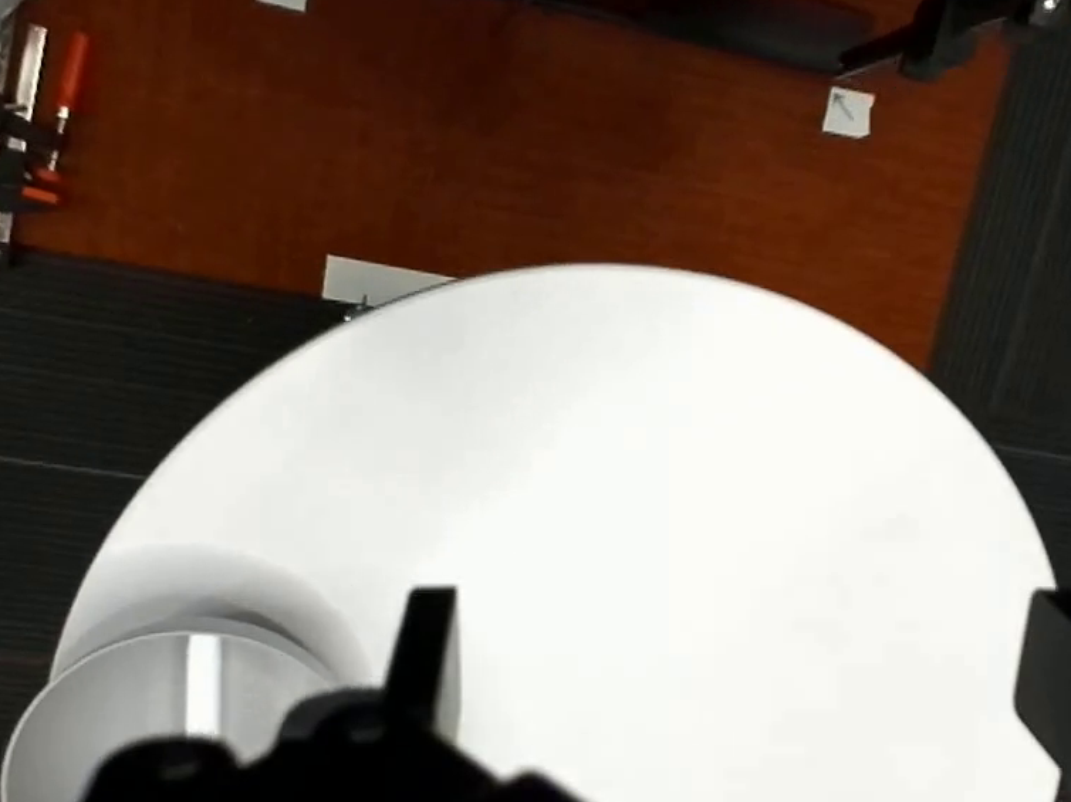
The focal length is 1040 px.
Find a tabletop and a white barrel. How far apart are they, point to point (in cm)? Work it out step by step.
Tabletop: at (703, 491), depth ≈ 57.1 cm
White barrel: at (205, 684), depth ≈ 55.1 cm
Gap in the image plane ≈ 28.6 cm
Depth gap = 57.1 − 55.1 = 2.0 cm
Total distance = √(gap in the image plane² + depth gap²) = √(28.6² + 2.0²) = 28.7 cm
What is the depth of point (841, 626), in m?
0.61
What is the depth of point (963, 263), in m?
1.36
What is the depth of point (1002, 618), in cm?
62.8
